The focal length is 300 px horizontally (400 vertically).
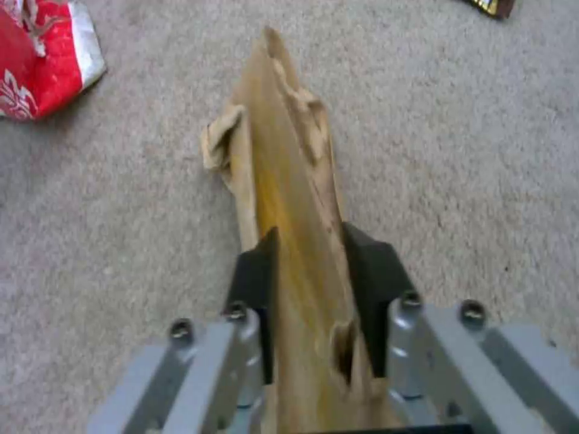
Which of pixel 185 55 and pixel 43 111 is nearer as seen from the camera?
pixel 43 111

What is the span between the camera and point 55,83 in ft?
0.643

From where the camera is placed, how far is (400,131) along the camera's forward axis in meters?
0.201

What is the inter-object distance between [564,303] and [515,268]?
1.02 inches

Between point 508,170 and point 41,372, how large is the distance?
0.284 meters

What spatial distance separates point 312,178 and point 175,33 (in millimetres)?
177

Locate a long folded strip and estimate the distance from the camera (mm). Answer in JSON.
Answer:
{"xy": [289, 151], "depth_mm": 131}

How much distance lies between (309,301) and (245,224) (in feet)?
0.130

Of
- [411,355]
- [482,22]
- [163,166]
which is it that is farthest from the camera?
[482,22]

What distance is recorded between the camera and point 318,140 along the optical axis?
0.137 m

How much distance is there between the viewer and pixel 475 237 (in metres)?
0.175

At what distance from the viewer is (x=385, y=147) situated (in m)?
0.197

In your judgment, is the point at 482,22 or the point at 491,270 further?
the point at 482,22

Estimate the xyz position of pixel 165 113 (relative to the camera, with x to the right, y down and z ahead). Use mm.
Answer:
(-87, -53, 209)

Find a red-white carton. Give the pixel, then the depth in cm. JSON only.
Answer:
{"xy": [43, 60], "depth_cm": 20.2}

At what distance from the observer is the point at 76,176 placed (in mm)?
193

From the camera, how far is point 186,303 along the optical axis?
0.164 meters

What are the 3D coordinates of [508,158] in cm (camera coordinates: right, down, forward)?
(14.3, -2.7, 19.3)

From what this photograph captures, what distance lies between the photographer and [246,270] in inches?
4.09
